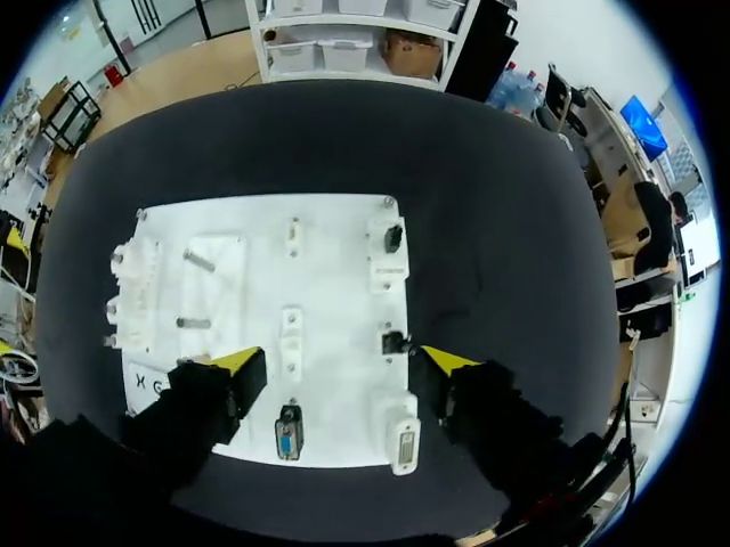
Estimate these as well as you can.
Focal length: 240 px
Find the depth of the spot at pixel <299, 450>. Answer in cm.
12.7 cm
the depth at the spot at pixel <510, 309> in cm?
20.6 cm
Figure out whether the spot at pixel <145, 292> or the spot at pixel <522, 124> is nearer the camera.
the spot at pixel <145, 292>
